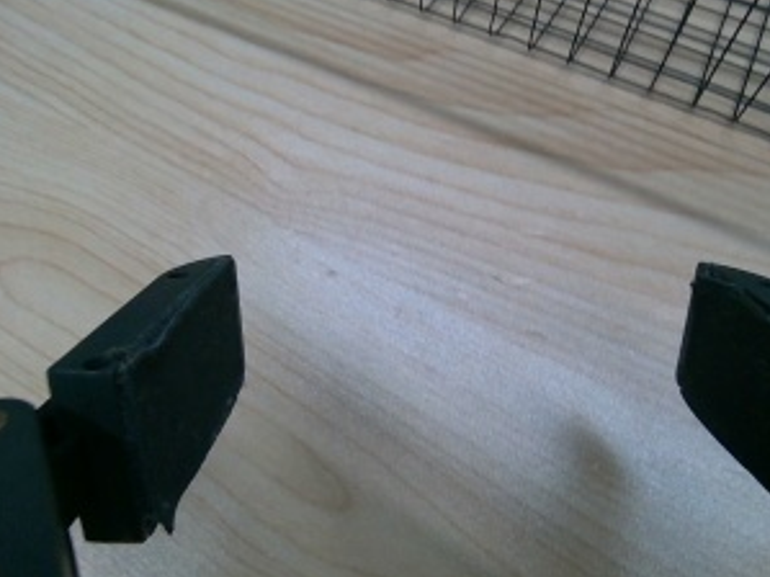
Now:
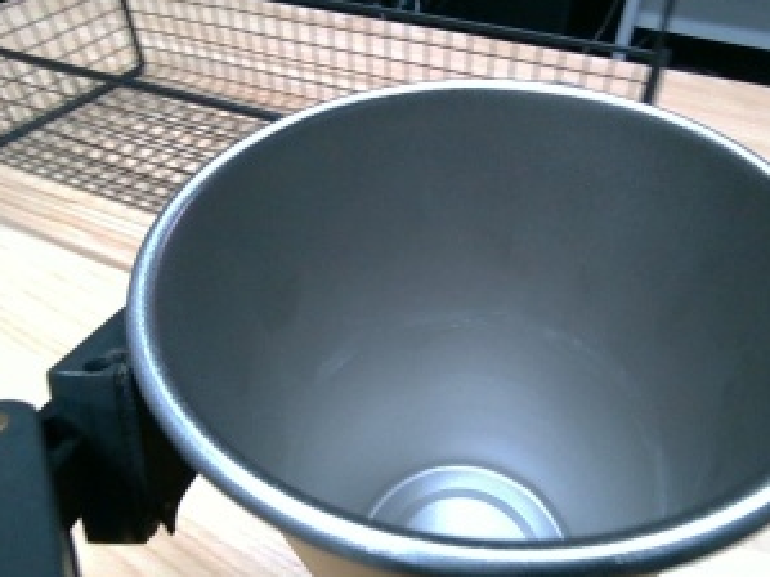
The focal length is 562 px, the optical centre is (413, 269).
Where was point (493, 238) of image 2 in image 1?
out of view
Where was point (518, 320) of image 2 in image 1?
out of view
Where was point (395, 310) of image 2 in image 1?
out of view
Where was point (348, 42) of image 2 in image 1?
out of view
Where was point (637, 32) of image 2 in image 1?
out of view
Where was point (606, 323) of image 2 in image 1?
out of view
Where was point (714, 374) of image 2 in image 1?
out of view
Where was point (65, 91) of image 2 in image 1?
out of view
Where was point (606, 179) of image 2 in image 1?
out of view
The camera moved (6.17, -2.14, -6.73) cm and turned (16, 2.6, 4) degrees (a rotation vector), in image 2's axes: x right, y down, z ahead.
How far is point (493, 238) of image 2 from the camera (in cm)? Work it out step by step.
In image 1: out of view, so can't triangulate
Depth: about 11.3 cm
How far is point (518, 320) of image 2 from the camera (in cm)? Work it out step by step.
In image 1: out of view, so can't triangulate
Depth: about 12.3 cm
